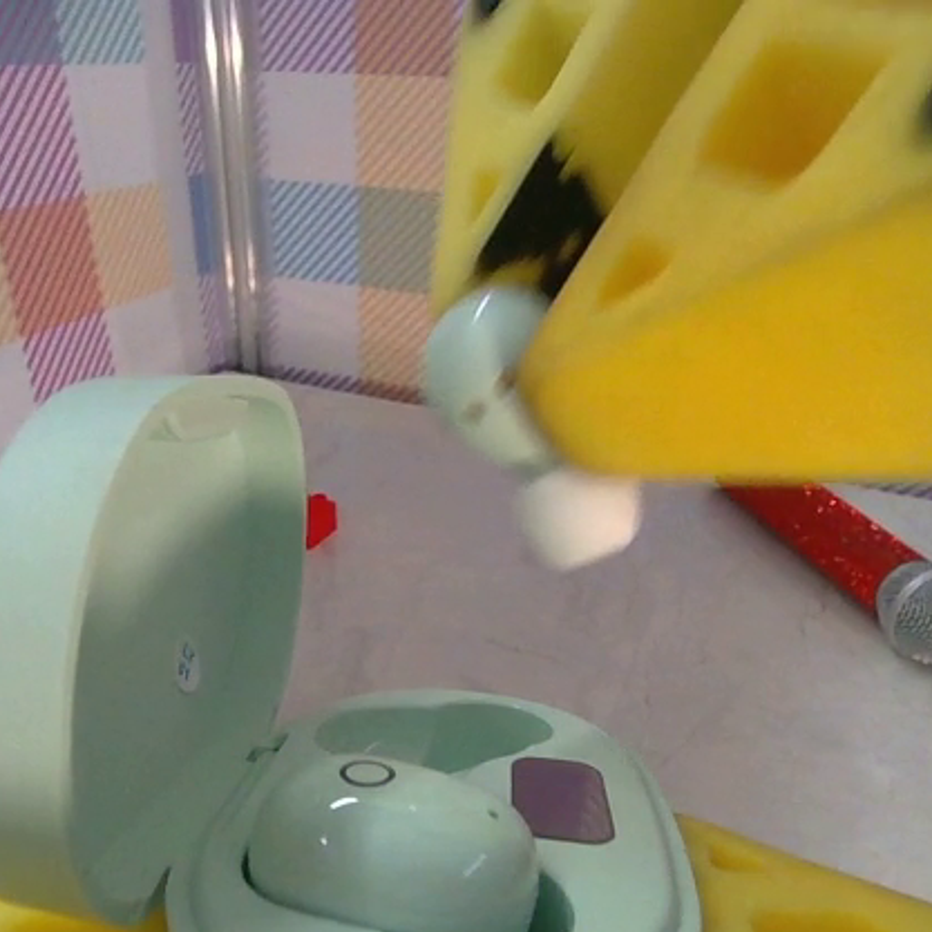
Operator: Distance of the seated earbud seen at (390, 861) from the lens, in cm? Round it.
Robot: 6 cm
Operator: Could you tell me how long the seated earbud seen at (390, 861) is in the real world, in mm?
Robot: 20 mm
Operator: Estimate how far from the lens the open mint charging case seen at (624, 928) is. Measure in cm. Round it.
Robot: 6 cm
